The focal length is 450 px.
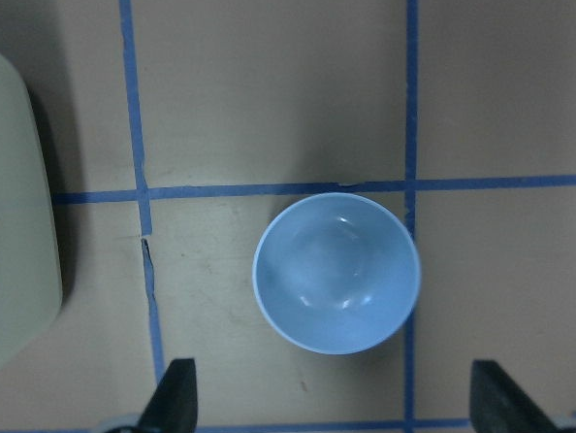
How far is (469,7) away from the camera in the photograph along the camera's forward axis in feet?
1.25

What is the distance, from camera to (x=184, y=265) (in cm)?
42.1

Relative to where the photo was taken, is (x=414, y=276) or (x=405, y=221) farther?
(x=405, y=221)

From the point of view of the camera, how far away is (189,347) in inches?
17.19

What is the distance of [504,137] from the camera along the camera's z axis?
39.9cm

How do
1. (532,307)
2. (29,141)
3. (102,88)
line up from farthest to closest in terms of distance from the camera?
(532,307), (102,88), (29,141)

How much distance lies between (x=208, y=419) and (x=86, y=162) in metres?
0.28

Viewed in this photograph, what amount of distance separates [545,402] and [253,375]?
29.3 cm

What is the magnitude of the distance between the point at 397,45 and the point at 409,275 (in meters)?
0.20

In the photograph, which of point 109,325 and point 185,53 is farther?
point 109,325

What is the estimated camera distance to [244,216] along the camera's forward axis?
0.41 meters

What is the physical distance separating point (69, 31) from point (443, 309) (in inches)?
16.47

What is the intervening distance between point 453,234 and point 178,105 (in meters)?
0.27

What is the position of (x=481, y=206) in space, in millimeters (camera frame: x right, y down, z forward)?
(176, -9, 411)

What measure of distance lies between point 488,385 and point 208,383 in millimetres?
359

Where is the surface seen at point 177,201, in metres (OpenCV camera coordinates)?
(-0.100, -0.014, 0.410)

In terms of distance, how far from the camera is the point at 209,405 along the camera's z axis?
44.8cm

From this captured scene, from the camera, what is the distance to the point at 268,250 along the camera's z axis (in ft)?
1.23

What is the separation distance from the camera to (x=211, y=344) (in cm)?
43.6

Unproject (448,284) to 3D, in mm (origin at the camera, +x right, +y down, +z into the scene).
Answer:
(152, 65, 426)

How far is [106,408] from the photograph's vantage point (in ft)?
1.47

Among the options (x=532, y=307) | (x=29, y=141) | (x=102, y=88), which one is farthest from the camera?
(x=532, y=307)

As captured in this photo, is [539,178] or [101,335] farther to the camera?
[101,335]
